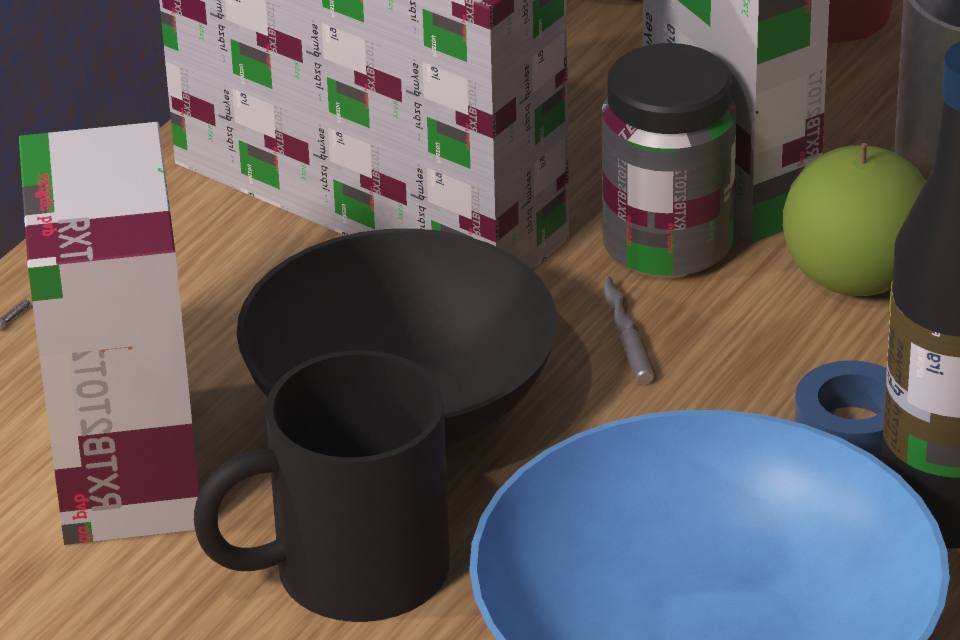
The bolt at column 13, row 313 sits 5.3 feet from the camera.
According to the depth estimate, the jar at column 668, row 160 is 5.2 feet from the camera.
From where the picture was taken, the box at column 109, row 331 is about 4.7 feet away.
